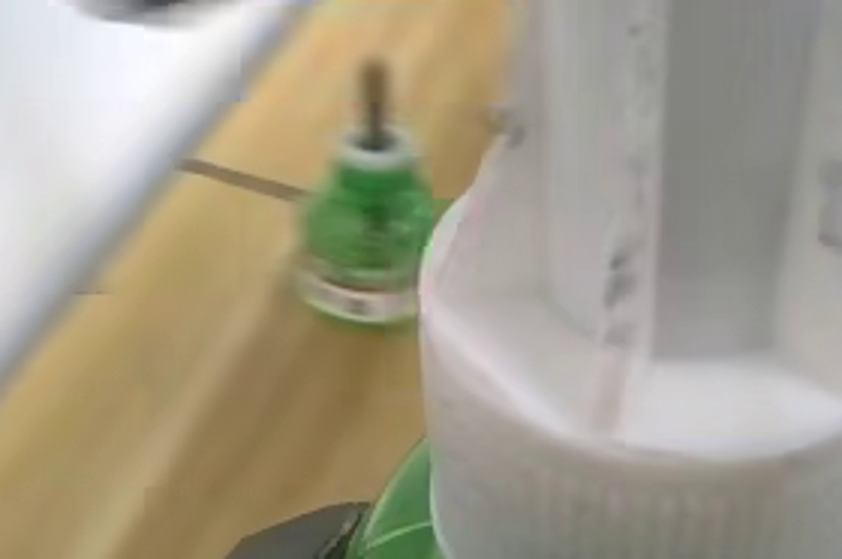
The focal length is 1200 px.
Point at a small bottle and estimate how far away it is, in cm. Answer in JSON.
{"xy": [371, 211], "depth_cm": 33.9}
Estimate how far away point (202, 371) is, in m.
0.335
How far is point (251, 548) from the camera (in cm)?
8.2
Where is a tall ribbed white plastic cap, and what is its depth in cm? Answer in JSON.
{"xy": [687, 296], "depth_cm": 5.5}
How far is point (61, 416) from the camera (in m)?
0.318
